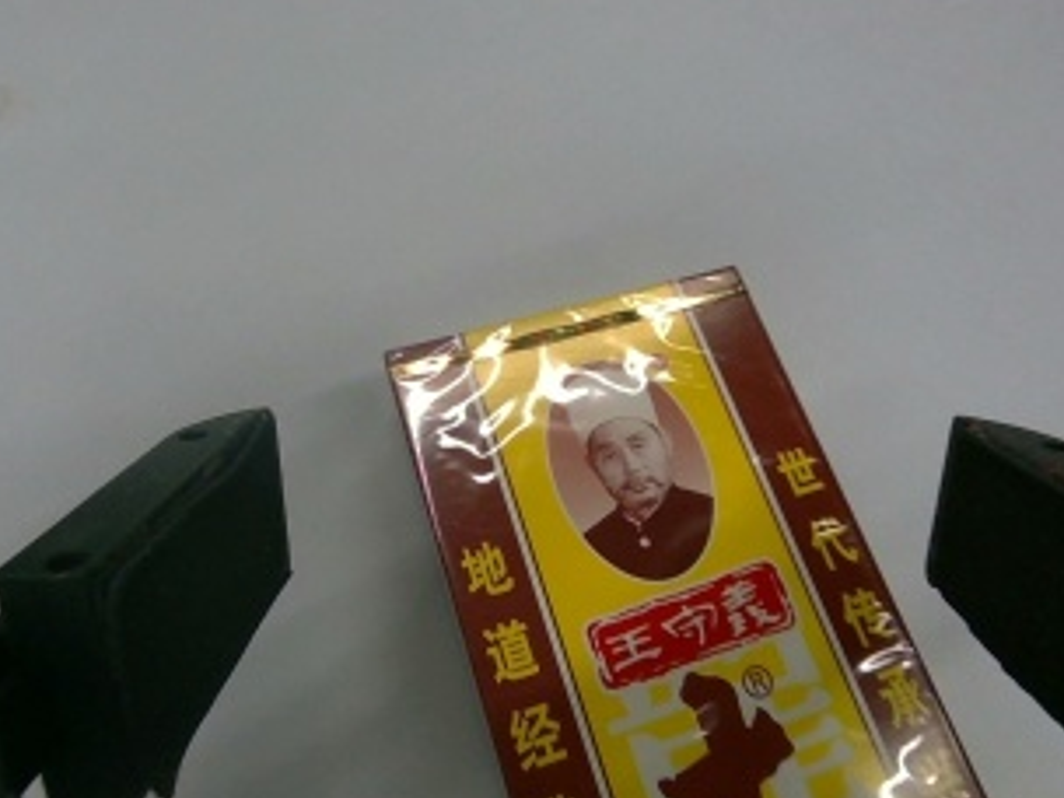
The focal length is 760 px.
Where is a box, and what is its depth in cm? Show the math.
Position in the image: (666, 614)
Endpoints: (466, 647), (860, 536)
Size in the image = √((860 − 466)² + (647 − 536)²) = 409 px
Physical size ≈ 5.7 cm
Depth = focal length × physical size / size in the image = 760 × 5.7 / 409 = 10.6 cm
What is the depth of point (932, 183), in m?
0.164
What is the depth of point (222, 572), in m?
0.079
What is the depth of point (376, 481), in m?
0.129
